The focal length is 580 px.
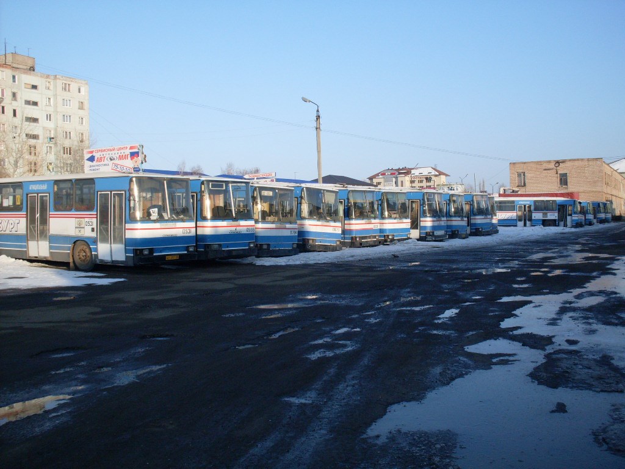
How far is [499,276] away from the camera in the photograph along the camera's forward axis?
1695 centimetres

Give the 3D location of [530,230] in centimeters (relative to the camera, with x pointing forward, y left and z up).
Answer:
(5706, -2136, 39)

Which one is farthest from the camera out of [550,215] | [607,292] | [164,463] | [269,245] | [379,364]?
[550,215]

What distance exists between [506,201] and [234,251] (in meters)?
52.2

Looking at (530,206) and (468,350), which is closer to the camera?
(468,350)

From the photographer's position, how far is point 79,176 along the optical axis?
1920 cm

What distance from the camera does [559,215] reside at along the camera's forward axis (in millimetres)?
65938

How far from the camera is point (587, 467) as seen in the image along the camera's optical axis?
4.12 m

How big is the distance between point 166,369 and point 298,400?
201cm

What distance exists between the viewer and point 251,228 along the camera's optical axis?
70.8 feet

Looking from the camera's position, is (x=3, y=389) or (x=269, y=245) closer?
(x=3, y=389)

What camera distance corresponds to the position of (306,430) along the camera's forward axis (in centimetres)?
479

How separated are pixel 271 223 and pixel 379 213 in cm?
1125

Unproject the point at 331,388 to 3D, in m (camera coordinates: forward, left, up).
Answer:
(6.01, -0.20, -1.58)

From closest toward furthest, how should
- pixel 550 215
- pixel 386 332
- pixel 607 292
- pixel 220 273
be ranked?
pixel 386 332 → pixel 607 292 → pixel 220 273 → pixel 550 215

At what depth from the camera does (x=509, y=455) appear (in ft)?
14.1

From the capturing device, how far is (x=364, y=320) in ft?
32.7

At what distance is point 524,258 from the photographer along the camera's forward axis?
23.9m

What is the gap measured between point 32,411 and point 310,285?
9.94 metres

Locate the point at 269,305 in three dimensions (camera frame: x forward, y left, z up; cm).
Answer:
(1164, 86, -142)

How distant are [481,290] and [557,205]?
2243 inches

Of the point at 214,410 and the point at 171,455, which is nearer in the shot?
the point at 171,455

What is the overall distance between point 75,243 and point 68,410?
595 inches
